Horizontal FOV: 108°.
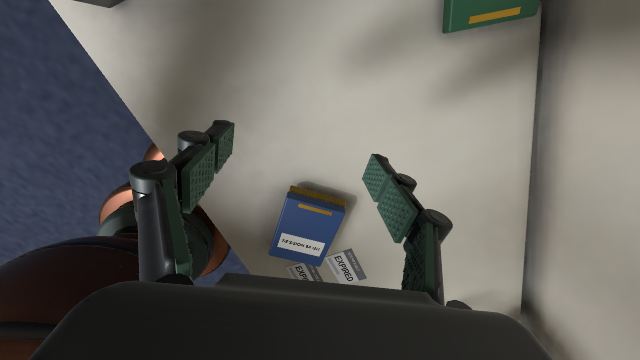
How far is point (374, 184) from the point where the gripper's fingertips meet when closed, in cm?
5.4

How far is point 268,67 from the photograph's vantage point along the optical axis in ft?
0.922

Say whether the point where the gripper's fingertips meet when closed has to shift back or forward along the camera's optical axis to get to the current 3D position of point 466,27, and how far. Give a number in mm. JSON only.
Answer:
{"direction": "forward", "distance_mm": 78}

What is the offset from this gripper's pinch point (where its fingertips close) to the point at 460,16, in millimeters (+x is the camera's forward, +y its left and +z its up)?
(73, -157, 156)

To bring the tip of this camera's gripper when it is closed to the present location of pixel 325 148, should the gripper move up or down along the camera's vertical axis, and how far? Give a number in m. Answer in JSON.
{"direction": "up", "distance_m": 0.030}

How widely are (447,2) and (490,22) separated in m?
0.050

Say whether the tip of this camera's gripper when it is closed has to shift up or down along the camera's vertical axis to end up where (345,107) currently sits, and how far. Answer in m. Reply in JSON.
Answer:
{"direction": "up", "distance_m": 0.080}

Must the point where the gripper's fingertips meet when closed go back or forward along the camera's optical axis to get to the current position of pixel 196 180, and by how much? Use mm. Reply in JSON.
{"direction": "back", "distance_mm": 59}

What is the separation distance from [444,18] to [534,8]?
86mm

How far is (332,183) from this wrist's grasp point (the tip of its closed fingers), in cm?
19.2

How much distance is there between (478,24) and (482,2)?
0.74 inches

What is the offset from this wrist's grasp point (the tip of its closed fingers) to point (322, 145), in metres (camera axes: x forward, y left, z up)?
(0.159, -0.015, 0.034)

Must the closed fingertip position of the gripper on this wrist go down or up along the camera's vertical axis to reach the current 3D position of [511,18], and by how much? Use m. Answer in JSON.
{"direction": "up", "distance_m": 0.154}

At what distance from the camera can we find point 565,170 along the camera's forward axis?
0.316 meters

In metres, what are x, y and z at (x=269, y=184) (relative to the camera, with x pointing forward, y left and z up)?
(0.358, 0.077, -0.007)

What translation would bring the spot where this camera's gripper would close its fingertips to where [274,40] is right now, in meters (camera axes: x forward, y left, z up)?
(0.098, 0.040, 0.146)

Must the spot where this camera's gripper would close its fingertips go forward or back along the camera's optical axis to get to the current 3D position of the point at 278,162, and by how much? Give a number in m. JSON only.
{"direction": "forward", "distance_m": 0.171}

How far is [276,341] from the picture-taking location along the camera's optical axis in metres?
0.037

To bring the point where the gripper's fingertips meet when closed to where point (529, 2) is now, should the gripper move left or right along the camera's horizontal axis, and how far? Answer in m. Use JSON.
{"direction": "right", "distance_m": 0.224}

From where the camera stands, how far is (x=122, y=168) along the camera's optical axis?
1.117 meters
